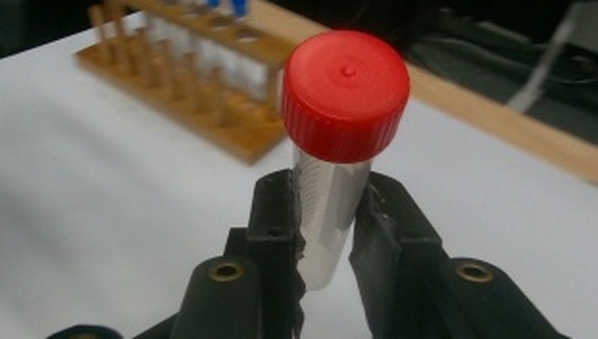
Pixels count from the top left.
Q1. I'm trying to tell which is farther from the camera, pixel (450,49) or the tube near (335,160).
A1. pixel (450,49)

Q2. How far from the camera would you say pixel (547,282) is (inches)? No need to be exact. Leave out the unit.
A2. 12

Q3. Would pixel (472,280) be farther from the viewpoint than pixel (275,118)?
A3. no

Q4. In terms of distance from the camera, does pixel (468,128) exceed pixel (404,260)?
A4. yes

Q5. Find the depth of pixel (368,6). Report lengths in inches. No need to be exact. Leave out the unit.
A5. 60

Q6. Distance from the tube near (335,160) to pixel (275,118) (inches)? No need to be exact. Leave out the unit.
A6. 12

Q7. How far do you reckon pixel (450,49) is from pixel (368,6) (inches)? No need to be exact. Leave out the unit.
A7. 21

